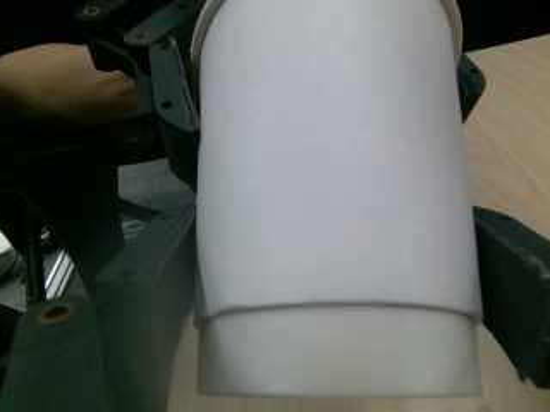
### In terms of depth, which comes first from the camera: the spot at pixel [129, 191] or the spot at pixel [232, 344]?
The spot at pixel [232, 344].

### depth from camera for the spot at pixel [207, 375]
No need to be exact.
67 mm.

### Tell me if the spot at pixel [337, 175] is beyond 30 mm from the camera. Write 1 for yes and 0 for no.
1

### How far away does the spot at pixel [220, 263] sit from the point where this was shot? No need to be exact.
67 mm.

